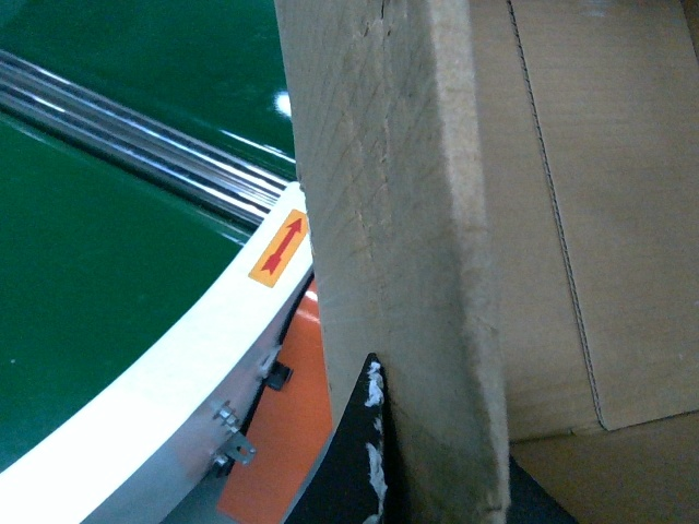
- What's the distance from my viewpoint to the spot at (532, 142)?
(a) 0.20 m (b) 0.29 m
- b
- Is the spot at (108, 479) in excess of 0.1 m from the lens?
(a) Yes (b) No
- a
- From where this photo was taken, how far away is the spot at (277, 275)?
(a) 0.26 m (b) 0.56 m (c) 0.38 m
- c
